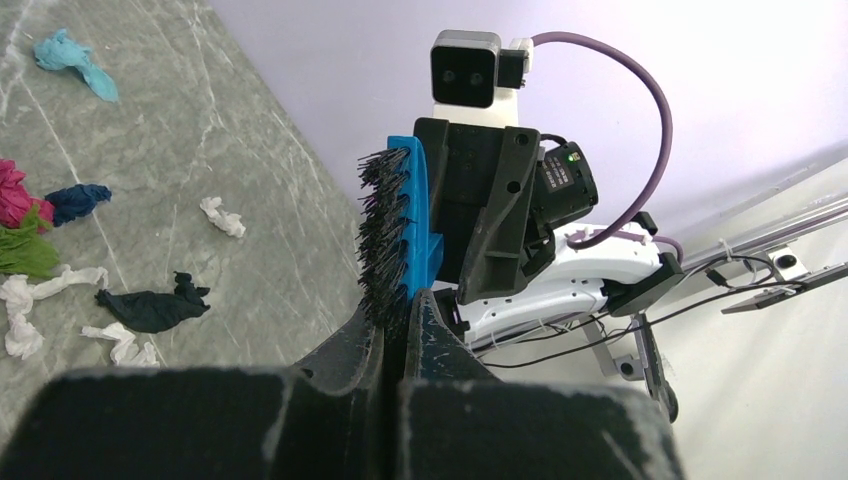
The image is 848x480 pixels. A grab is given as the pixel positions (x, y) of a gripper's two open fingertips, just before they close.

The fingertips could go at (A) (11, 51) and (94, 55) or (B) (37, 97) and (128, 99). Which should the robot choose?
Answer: A

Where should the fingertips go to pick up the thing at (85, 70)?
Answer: [[39, 21], [97, 101]]

